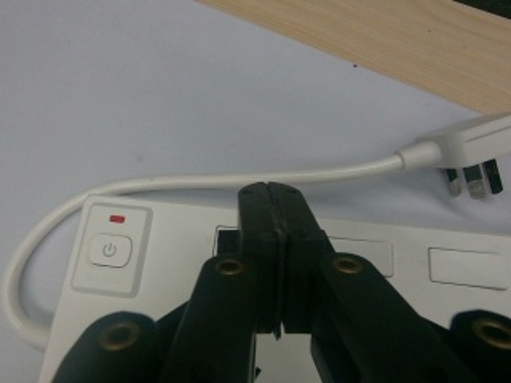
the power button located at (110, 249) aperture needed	1.7 centimeters
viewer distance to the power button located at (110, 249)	14.6 centimeters
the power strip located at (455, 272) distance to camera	13.8 centimeters
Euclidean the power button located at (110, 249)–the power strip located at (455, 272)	14.1 centimeters
